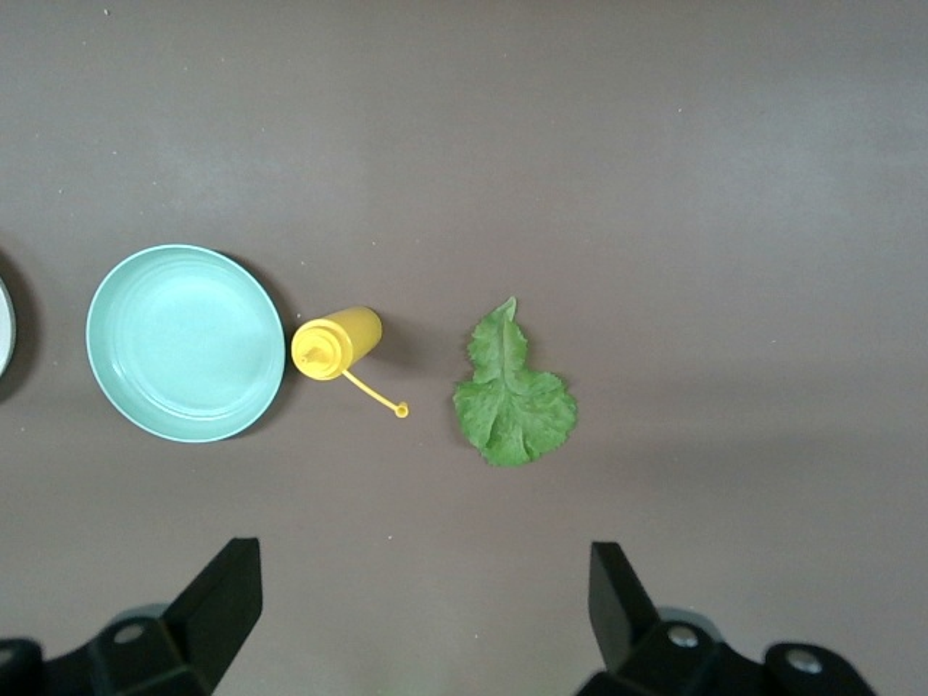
Operator: At what distance from the camera does the mint-green plate appear in millimetres?
Robot: 566 millimetres
Operator: Check whether the width of the mint-green plate is under 400 millimetres. Return a boolean.
Robot: True
Operator: the green lettuce leaf vs the yellow squeeze bottle, which is further away
Robot: The green lettuce leaf
